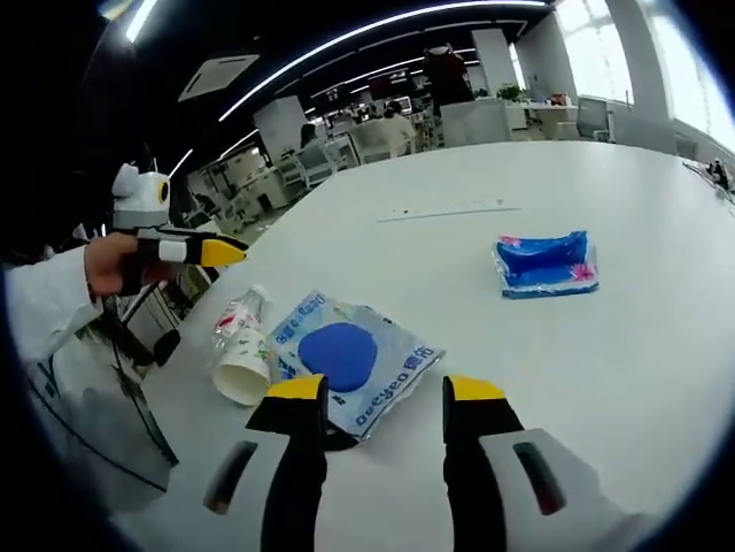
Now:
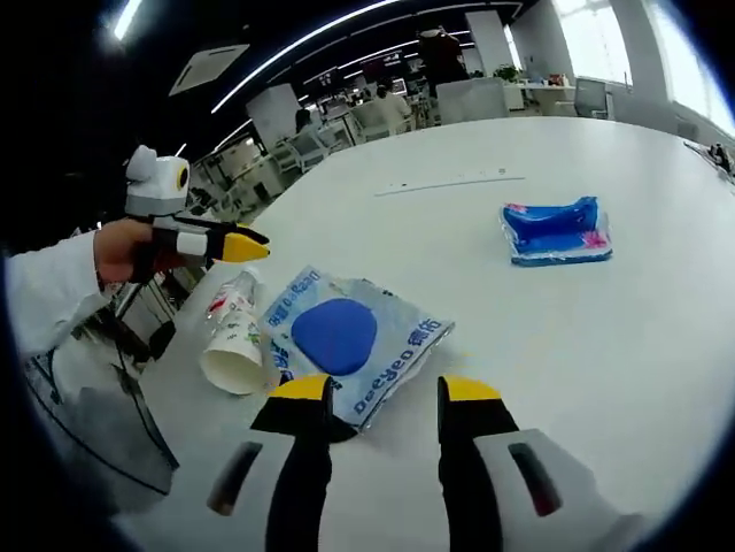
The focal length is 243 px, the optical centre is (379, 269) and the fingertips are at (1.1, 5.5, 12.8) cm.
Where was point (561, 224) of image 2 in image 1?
[551, 258]
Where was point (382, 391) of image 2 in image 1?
[380, 407]
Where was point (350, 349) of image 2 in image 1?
[352, 369]
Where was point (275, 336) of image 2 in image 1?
[282, 353]
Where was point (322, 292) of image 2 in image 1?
[326, 315]
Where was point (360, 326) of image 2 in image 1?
[361, 349]
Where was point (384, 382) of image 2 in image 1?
[382, 400]
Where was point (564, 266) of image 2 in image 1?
[552, 298]
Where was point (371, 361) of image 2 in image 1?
[371, 381]
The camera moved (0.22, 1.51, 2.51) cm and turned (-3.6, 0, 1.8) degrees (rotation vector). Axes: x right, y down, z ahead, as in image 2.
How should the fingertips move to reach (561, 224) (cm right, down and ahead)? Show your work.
In image 1: (551, 258)
Lens distortion: too large to triangulate
Depth by eye ≈ 21.5 cm
Right of the camera ≈ 20.6 cm
Down from the camera ≈ -5.0 cm
From the fingertips = (right, down, depth) − fingertips = (20.6, -5.0, 21.5) − (1.1, 5.5, 12.8) = (19.5, -10.5, 8.7) cm
Is that point where the fingertips would close? no
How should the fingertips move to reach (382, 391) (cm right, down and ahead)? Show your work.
In image 1: (380, 407)
Lens distortion: too large to triangulate
Depth by eye ≈ 13.9 cm
Right of the camera ≈ 0.2 cm
Down from the camera ≈ 7.7 cm
From the fingertips = (right, down, depth) − fingertips = (0.2, 7.7, 13.9) − (1.1, 5.5, 12.8) = (-0.9, 2.2, 1.1) cm
Is that point where the fingertips would close? no
